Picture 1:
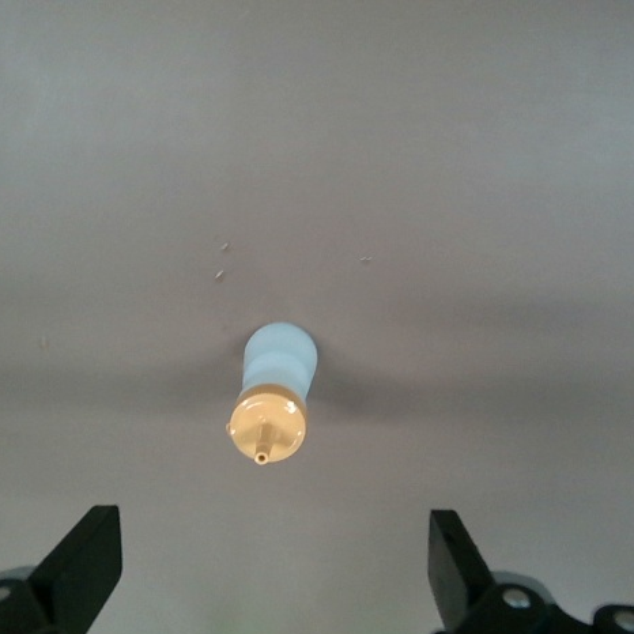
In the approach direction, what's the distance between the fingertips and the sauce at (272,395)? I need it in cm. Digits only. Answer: 20.8
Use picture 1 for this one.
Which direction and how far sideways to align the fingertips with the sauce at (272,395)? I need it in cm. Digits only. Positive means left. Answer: +1.6
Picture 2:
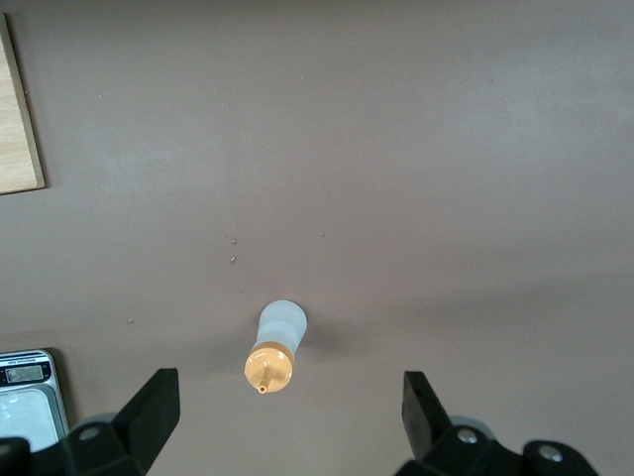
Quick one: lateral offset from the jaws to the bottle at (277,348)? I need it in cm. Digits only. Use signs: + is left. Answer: +3.3
